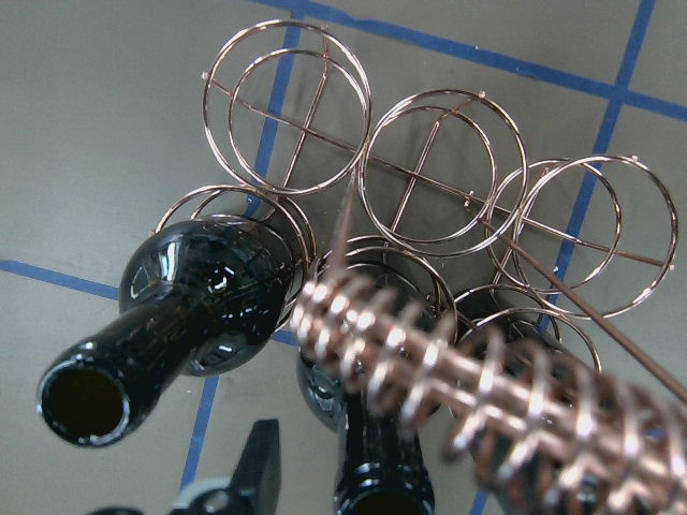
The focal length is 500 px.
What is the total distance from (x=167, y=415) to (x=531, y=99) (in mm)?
370

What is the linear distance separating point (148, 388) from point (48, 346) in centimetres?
32.2

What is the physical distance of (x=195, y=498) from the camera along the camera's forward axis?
10.9 cm

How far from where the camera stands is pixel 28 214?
0.375 m

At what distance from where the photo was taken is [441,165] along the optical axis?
14.23 inches

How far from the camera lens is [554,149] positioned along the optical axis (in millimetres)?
359

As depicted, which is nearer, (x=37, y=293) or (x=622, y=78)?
(x=622, y=78)

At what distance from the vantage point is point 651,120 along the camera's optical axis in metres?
0.354

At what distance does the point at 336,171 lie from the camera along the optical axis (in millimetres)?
364

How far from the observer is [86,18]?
13.80 inches

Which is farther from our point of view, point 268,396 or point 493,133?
point 268,396

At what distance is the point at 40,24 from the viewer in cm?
35.2

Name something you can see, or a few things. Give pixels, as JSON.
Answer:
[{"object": "twisted wire handle", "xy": [452, 374]}]

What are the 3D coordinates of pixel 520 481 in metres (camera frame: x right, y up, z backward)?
(0.043, -0.057, -0.124)

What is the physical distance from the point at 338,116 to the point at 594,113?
0.600 ft

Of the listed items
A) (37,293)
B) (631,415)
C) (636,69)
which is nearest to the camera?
(631,415)

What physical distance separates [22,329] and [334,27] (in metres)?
0.335

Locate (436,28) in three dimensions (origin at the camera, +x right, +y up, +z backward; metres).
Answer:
(0.060, 0.158, -0.347)
